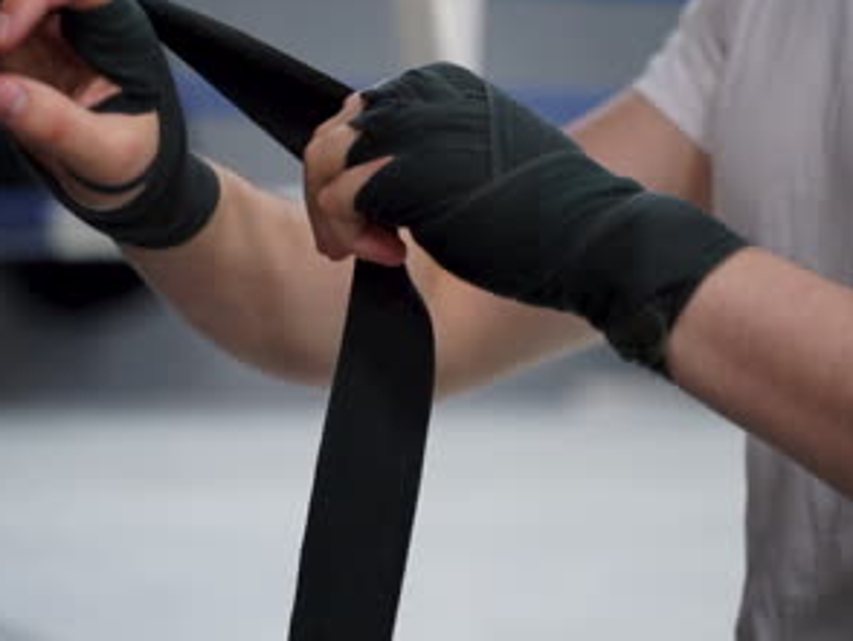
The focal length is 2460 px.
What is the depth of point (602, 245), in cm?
110.6
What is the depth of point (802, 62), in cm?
138.1
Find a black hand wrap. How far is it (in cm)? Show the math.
Pixel: (532, 210)
Edge pixels: (361, 114), (689, 297)
Span in pixels = sqrt((689 - 361)**2 + (297 - 114)**2) = 376 px
Physical span ~ 17.0 cm
Depth = focal length * physical span / span in pixels = 2460 * 17.0 / 376 = 111.2 cm
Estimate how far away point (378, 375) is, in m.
1.207
